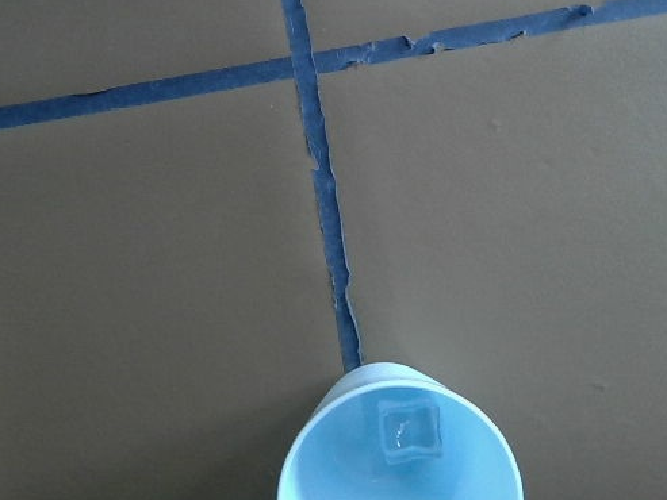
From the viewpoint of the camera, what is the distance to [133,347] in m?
0.284

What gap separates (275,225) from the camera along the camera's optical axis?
280 mm

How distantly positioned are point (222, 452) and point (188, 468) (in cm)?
1.7

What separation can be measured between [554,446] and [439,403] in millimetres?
59

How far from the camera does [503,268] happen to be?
27.7 cm

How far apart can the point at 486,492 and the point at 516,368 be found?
0.069 m

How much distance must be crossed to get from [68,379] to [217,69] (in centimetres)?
15.4

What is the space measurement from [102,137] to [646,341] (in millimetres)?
259

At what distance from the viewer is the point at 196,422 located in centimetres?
28.3

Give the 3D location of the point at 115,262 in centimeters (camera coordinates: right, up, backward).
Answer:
(-9.7, -0.6, -28.3)

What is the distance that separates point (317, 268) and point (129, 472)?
0.408 ft

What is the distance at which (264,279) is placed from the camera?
0.281m

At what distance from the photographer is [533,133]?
0.275m

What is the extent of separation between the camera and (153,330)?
0.928ft

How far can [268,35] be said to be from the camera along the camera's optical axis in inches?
10.92

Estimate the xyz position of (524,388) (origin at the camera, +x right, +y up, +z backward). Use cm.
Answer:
(8.5, -6.2, -27.8)

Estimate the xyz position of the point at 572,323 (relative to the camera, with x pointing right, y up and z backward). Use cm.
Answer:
(10.6, -3.3, -27.6)

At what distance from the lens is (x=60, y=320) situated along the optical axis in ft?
0.933
